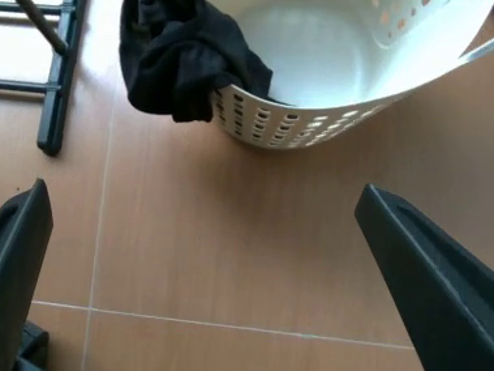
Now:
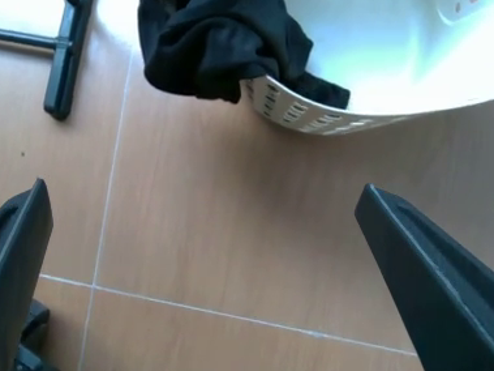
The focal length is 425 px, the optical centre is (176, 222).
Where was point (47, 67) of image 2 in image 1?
[39, 109]
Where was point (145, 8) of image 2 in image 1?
[125, 44]
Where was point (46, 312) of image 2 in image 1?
[45, 335]
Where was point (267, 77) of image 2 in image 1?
[232, 86]
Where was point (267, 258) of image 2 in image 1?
[252, 266]
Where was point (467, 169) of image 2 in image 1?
[421, 171]
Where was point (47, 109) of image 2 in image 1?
[40, 145]
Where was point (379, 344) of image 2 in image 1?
[365, 340]
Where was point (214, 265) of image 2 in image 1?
[203, 278]
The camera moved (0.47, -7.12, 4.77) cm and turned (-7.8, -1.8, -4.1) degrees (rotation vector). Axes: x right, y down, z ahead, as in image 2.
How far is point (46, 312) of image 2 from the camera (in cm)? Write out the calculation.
Match in image 1: (45, 335)
Lens distortion: small
Corrected for the turn = (45, 335) rotated by (7.8, 1.8, 4.1) degrees = (57, 265)
Disparity in y = 265 − 312 = -47 px
Pixels from centre = 265 − 222 = 43 px
Depth = (focal length × move down − pixels from centre × move ahead) / disparity = (425 × (-7.12) − 43 × 4.77) / (-47) = (-3026 − 205.11) / (-47) = -3231.11 / (-47) = 68.7 cm
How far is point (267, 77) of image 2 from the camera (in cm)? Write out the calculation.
Match in image 1: (232, 86)
Lens distortion: small
Corrected for the turn = (232, 86) rotated by (7.8, 1.8, 4.1) degrees = (261, 23)
Disparity in y = 23 − 77 = -54 px
Pixels from centre = 23 − 222 = -199 px
Depth = (focal length × move down − pixels from centre × move ahead) / disparity = (425 × (-7.12) − (-199) × 4.77) / (-54) = (-3026 − (-949.23)) / (-54) = -2076.77 / (-54) = 38.5 cm
